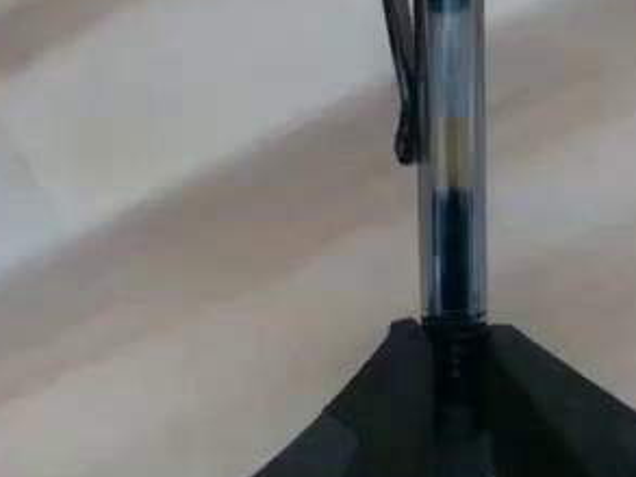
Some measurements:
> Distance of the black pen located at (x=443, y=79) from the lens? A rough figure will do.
97 mm
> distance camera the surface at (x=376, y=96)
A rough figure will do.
148 mm
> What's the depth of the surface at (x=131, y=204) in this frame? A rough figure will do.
156 mm
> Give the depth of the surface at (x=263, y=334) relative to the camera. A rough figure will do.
156 mm
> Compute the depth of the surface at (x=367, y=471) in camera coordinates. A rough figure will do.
63 mm
